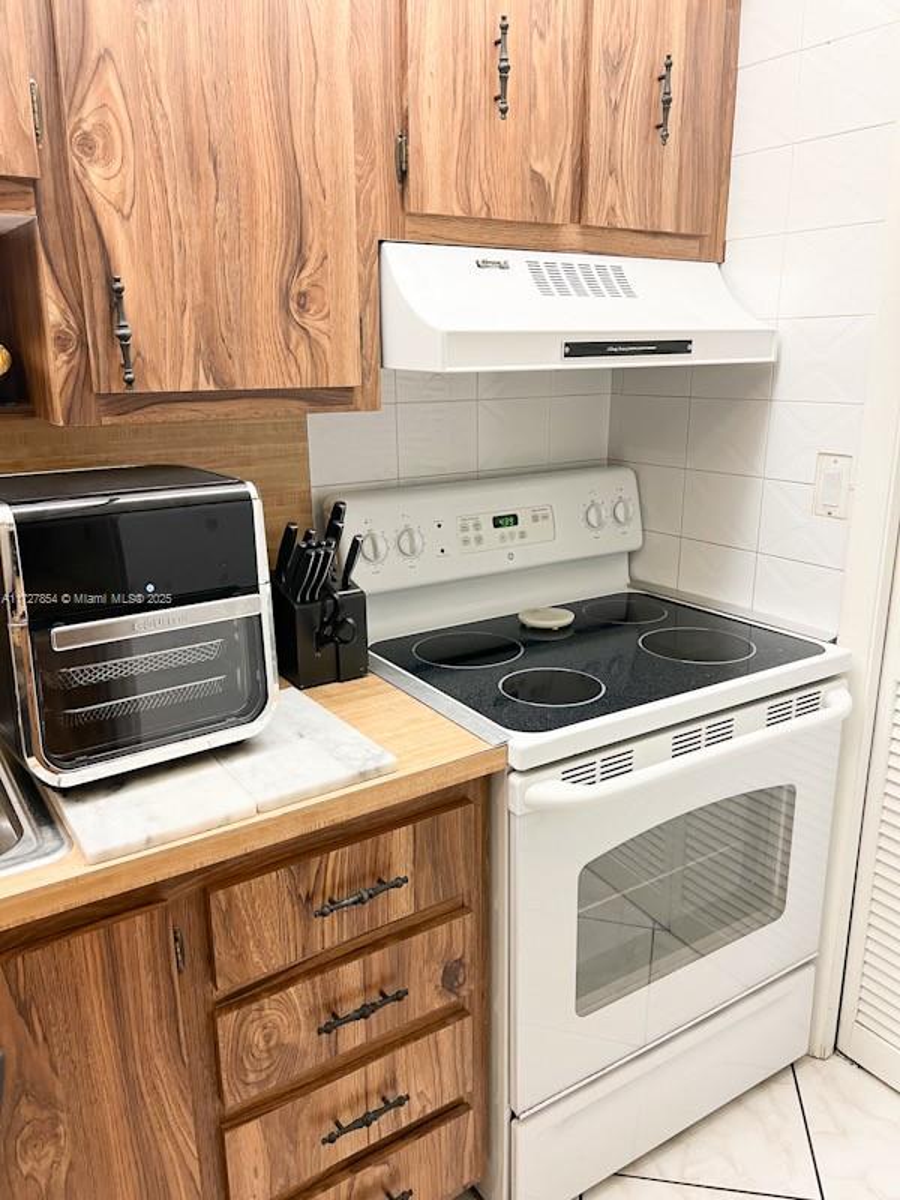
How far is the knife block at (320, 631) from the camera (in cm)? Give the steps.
Edge pixels: (327, 590), (326, 685)
Real size ≈ 16.2 cm
Apparent size = √((327 − 326)² + (685 − 590)²) = 95 px
Focal length ≈ 910 px
Depth = focal length × real size ÷ apparent size = 910 × 16.2 ÷ 95 = 155.2 cm
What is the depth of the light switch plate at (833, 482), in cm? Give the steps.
Edge pixels: (836, 454), (829, 518)
Real size ≈ 12.1 cm
Apparent size = √((836 − 829)² + (518 − 454)²) = 64 px
Depth = focal length × real size ÷ apparent size = 910 × 12.1 ÷ 64 = 172.0 cm
